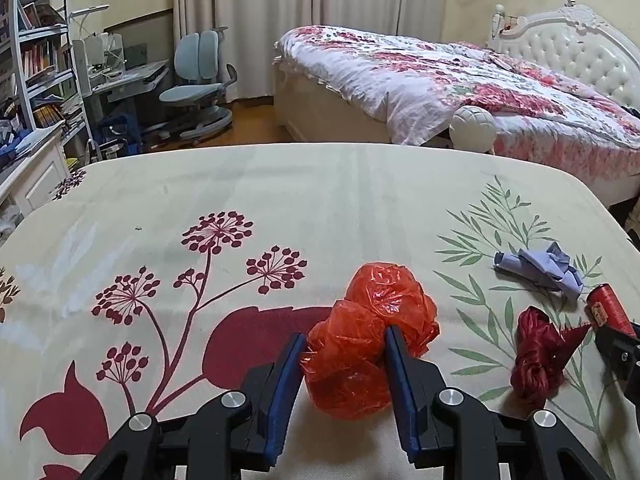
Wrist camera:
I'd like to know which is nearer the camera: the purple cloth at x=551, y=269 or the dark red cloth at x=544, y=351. The dark red cloth.
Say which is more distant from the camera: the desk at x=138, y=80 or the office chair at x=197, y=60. The office chair.
